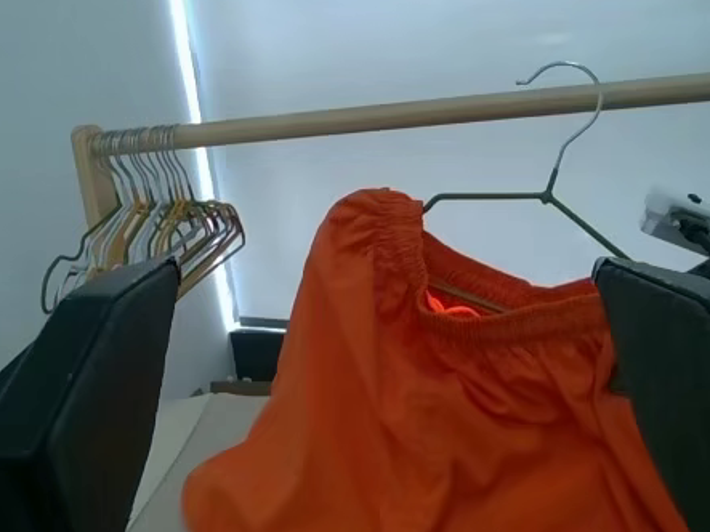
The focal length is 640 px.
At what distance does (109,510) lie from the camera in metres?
0.075

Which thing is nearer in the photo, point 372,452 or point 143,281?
point 143,281

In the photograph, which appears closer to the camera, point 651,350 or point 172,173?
point 651,350

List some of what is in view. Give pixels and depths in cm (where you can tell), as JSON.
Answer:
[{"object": "wooden rail", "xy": [457, 111], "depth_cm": 70.7}, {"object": "wire hanger", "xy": [547, 191]}]

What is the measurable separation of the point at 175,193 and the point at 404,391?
52.7cm

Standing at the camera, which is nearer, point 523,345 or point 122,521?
point 122,521

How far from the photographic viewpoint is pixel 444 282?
15.48 inches

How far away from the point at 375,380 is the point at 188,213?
21.99 inches

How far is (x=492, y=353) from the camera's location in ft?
1.202

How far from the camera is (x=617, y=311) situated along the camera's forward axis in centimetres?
10.4

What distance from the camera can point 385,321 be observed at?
0.371m

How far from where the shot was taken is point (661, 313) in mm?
90

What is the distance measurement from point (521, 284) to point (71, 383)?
1.150 feet

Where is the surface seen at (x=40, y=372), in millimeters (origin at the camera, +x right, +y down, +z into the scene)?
(-34, 12, 67)

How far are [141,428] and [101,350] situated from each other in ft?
0.065

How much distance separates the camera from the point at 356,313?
0.358 m

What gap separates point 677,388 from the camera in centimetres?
8.7

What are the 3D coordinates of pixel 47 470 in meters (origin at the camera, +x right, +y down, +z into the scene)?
(-0.031, 0.020, 0.062)
